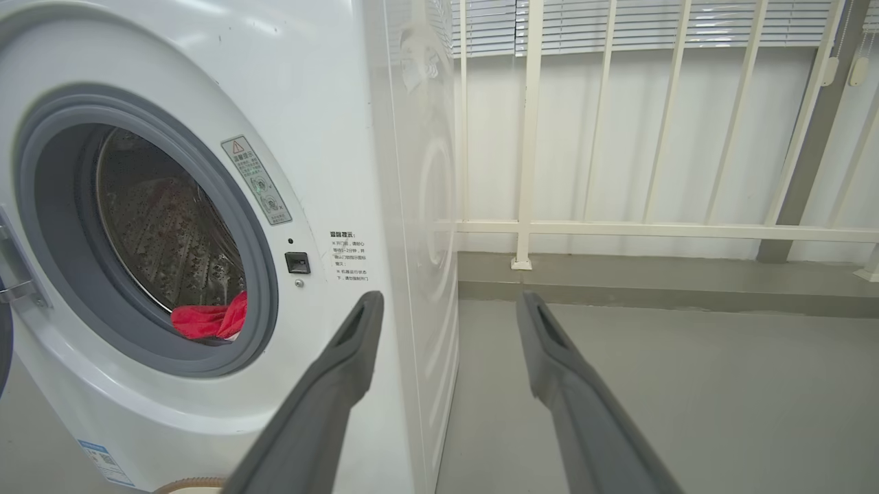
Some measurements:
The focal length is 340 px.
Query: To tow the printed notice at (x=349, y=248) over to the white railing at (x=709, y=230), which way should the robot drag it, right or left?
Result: right
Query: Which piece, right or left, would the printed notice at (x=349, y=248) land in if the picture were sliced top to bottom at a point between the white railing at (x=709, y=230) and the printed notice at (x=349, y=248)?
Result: left
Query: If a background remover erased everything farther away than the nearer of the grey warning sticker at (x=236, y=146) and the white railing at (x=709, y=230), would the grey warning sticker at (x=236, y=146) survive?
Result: yes
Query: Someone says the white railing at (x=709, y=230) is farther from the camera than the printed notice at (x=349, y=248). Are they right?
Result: yes
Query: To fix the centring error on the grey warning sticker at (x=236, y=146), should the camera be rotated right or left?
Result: left
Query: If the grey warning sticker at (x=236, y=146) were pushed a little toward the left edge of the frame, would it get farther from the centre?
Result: yes
